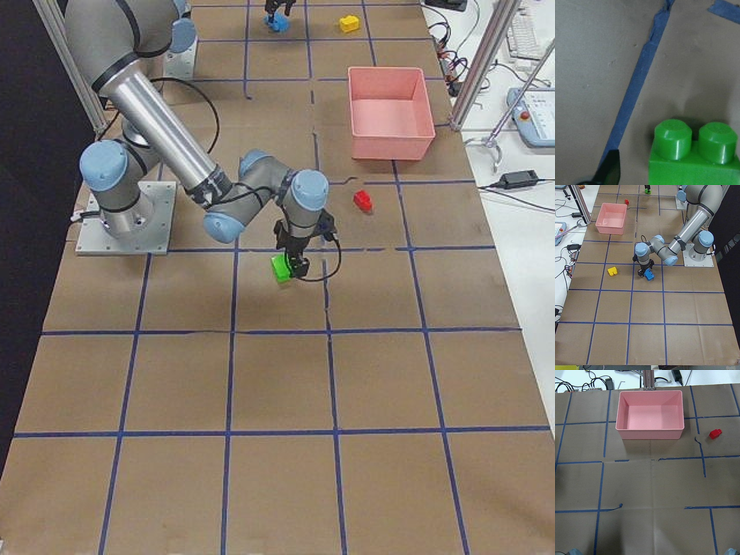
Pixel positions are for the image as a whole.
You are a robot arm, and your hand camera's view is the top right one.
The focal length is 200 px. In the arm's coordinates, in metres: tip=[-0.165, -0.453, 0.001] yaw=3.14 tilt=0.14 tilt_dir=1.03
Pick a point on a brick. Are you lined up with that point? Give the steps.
Brick: pixel (695, 155)
Where the gripper would land: (680, 155)
Gap right in the picture ~ 0.011 m
Gap up in the picture ~ 0.011 m
Picture right, in the arm's axes = (cos(yaw), sin(yaw)) = (cos(3.14), sin(3.14)) = (-1.000, 0.002)
Picture up, in the arm's axes = (-sin(yaw), cos(yaw)) = (-0.002, -1.000)
Move = gap right * picture right + gap up * picture up = 0.011 * (-1.000, 0.002) + 0.011 * (-0.002, -1.000) = (-0.011, -0.011) m
Target = tip + move = (-0.165, -0.453) + (-0.011, -0.011) = (-0.176, -0.464) m
Length of the move = sqrt((-0.011)**2 + (-0.011)**2) = 0.016 m
Lined up (within 0.02 m)? 0.016 < 0.02, so yes
